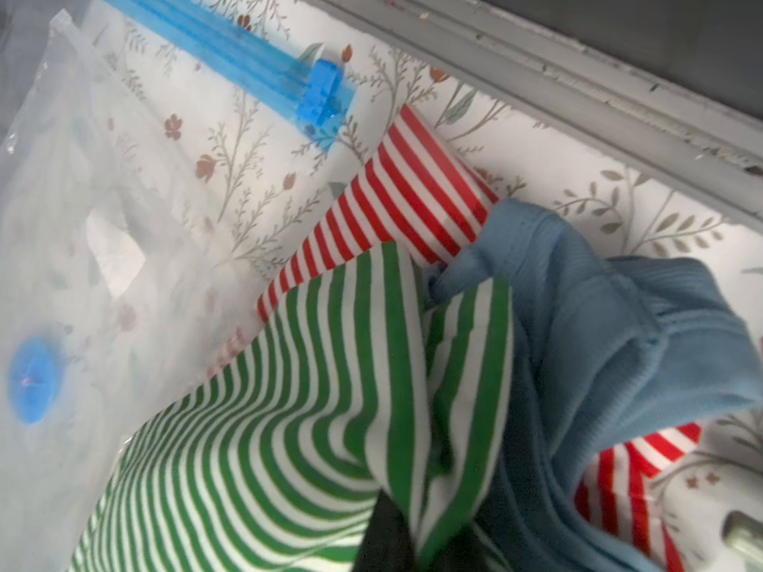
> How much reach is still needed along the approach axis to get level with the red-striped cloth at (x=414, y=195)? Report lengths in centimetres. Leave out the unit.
10.8
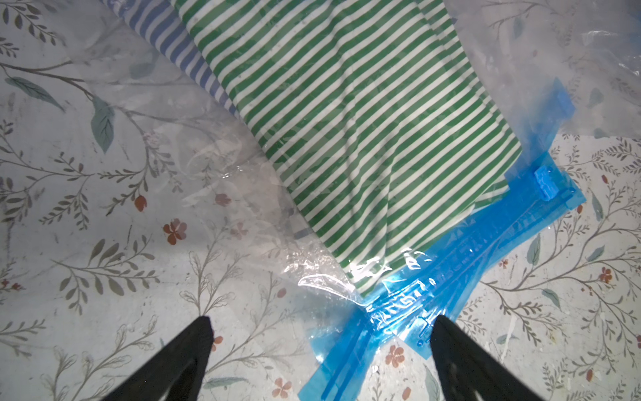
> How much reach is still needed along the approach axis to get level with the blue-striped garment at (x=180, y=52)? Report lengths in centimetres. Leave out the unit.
14.8
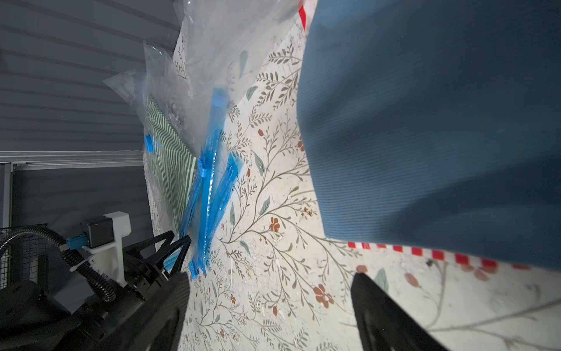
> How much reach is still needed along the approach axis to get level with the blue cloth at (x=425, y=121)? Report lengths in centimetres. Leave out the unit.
3.1
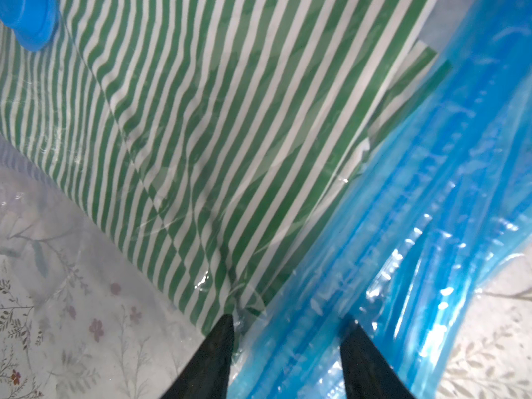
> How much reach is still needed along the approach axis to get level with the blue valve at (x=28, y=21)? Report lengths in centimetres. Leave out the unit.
9.7
